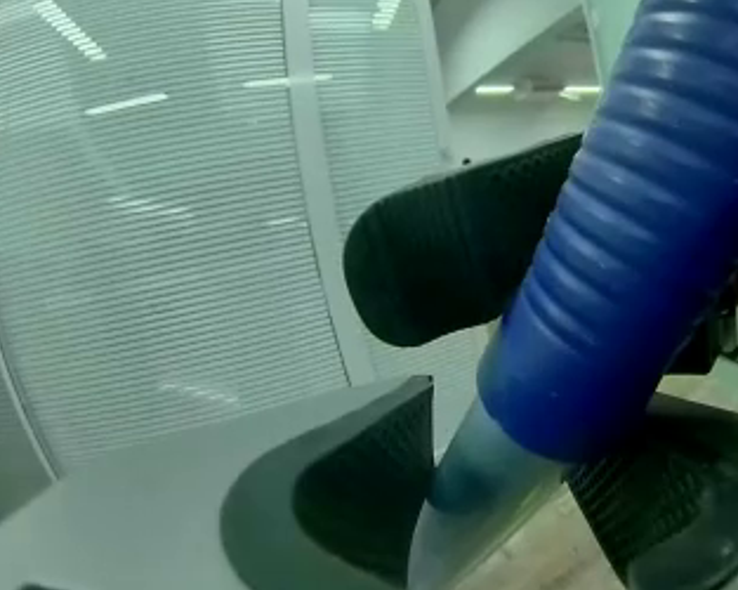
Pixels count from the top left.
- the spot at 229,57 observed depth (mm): 1040
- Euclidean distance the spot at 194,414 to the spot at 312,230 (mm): 753
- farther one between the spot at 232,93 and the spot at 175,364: spot at 175,364
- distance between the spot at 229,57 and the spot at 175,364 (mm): 1005
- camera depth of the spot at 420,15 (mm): 1065
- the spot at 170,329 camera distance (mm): 1208
